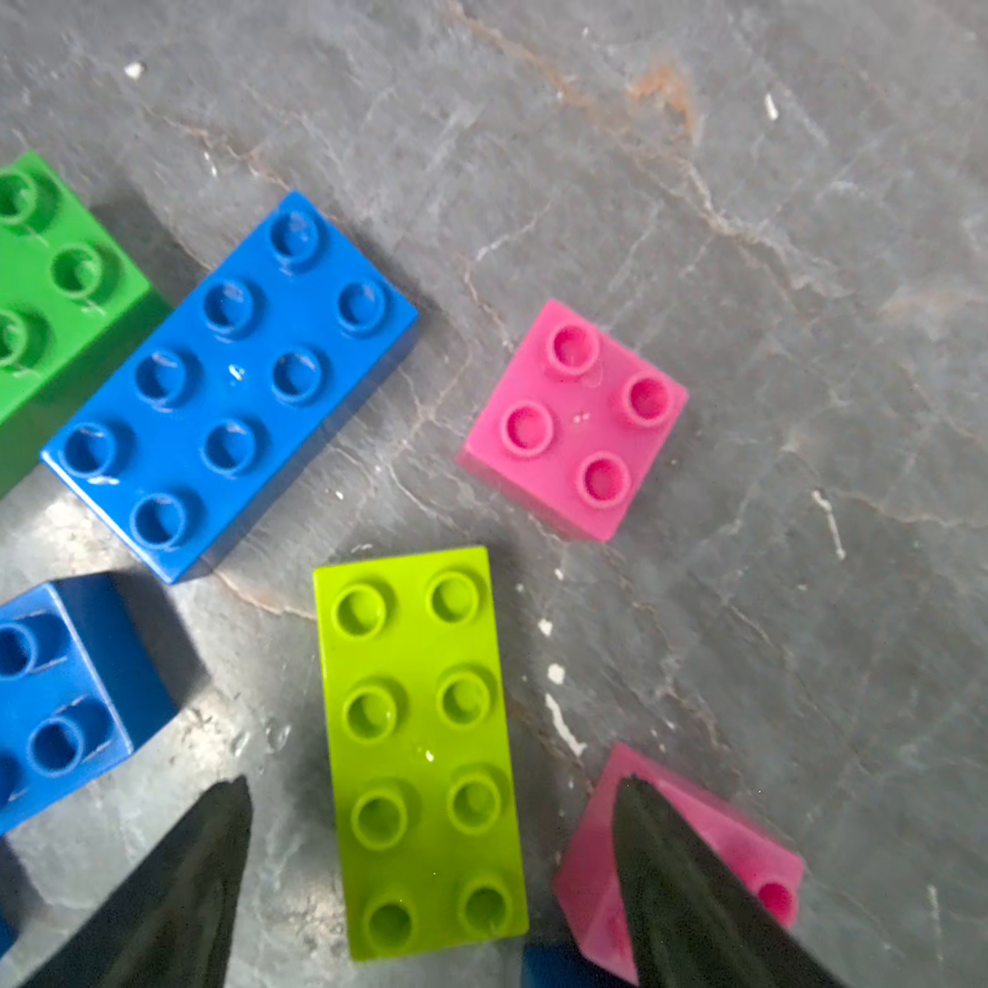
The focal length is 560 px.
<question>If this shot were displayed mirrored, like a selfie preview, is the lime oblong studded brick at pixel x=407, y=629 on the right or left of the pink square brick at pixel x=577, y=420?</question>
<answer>right</answer>
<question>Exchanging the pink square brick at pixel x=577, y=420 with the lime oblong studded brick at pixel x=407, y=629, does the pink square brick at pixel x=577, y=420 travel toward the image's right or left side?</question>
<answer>left</answer>
